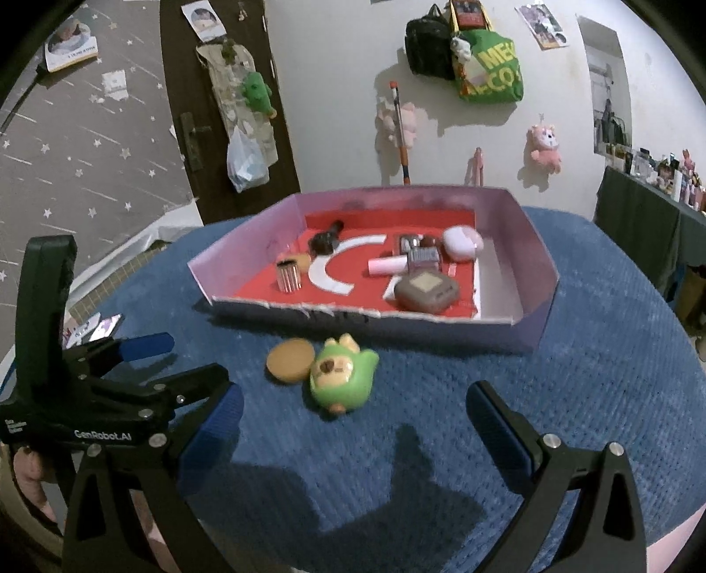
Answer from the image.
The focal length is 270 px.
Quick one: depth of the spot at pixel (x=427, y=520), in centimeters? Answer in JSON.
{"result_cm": 10.2}
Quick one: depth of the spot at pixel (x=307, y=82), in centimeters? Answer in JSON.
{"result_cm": 111.9}
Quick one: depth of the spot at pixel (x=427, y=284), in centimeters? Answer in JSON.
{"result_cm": 22.5}
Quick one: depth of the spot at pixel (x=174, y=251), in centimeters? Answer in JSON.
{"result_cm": 52.6}
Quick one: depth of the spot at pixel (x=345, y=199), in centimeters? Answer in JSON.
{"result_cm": 37.5}
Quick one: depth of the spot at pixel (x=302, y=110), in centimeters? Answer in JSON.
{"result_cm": 124.8}
